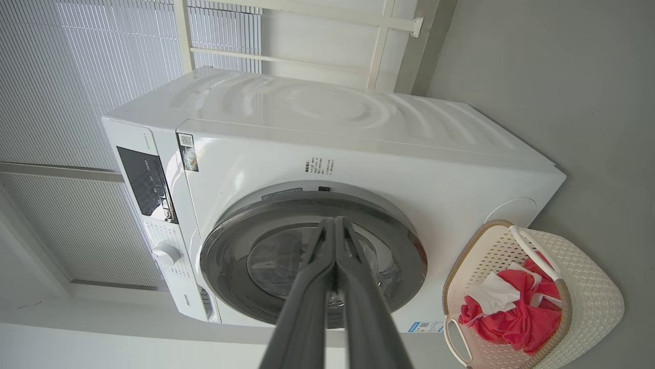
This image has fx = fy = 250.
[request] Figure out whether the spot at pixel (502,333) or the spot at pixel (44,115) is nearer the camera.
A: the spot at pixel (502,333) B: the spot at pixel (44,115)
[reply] A: the spot at pixel (502,333)
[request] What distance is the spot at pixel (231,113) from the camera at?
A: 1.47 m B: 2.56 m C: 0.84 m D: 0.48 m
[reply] D: 0.48 m
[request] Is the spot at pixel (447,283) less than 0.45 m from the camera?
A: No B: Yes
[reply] A: No
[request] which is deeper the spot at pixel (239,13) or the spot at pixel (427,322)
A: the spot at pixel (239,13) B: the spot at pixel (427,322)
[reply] A: the spot at pixel (239,13)
